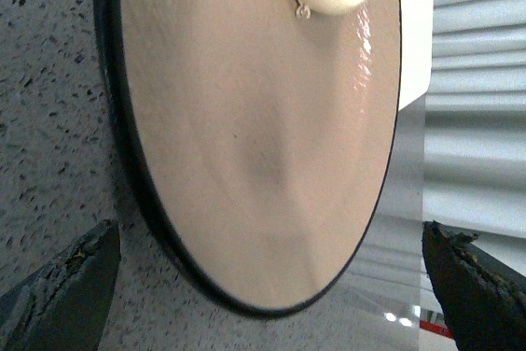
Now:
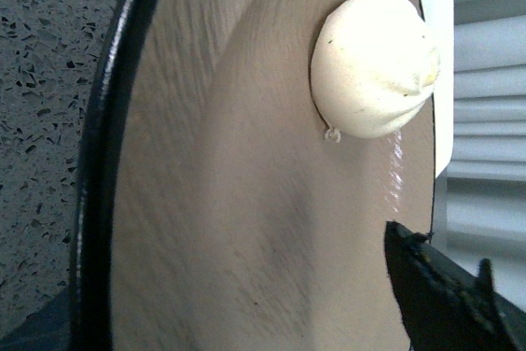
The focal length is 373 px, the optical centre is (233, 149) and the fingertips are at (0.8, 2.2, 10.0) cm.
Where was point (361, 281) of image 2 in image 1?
[331, 148]
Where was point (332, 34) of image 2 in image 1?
out of view
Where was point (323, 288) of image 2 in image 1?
[295, 149]
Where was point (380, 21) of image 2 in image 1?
out of view
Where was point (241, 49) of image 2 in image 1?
out of view
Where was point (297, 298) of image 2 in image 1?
[271, 148]
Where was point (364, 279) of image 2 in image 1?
[333, 147]
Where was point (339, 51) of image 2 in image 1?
out of view
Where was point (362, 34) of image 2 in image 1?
out of view
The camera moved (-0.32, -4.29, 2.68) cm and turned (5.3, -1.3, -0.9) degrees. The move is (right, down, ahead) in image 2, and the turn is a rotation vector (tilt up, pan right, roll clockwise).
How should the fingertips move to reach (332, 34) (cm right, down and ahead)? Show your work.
Same point in image 1: out of view, so can't triangulate
Depth by eye ≈ 13.3 cm
Right of the camera = (x - centre x) × depth / focal length = (332 - 233) × 13.3 / 373 = 3.5 cm
Down from the camera = (y - centre y) × depth / focal length = (34 - 149) × 13.3 / 373 = -4.1 cm
From the fingertips = (right, down, depth) - fingertips = (3.5, -4.1, 13.3) - (0.8, 2.2, 10.0) = (2.7, -6.3, 3.3) cm
If I closed now, would that point be between the fingertips? no
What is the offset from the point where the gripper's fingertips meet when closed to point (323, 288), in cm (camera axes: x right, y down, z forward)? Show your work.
Same point in image 1: (295, 149)
Lens distortion: small
With the camera's turn undone = (295, 149) rotated by (-5.3, 1.3, 0.9) degrees = (304, 185)
Parallax in y = 185 - 288 = -103 px
Pixels from centre = 185 - 149 = 36 px
Depth = (focal length × move down - pixels from centre × move ahead) / parallax = (373 × (-4.29) - 36 × 2.68) / (-103) = (-1600.17 - 96.48) / (-103) = -1696.65 / (-103) = 16.5 cm
Right of the camera = (x - centre x) × depth / focal length = (323 - 233) × 16.5 / 373 = 4.0 cm
Down from the camera = (y - centre y) × depth / focal length = (288 - 149) × 16.5 / 373 = 6.1 cm
From the fingertips = (right, down, depth) - fingertips = (4.0, 6.1, 16.5) - (0.8, 2.2, 10.0) = (3.2, 3.9, 6.5) cm
If I closed now, would that point be between the fingertips? no
